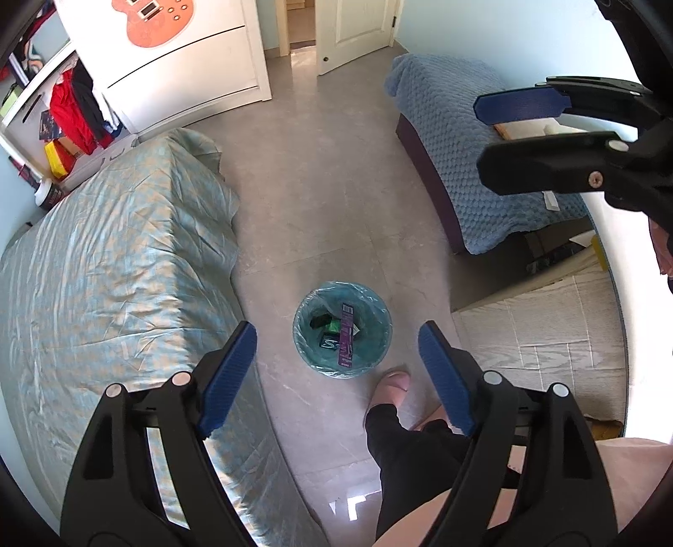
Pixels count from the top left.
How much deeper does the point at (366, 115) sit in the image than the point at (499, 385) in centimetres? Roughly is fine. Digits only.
112
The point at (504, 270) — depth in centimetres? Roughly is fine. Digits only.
96
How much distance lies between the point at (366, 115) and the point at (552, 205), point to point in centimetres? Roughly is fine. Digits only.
101
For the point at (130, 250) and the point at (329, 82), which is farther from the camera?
point at (329, 82)
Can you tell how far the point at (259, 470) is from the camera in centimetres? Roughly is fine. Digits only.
48
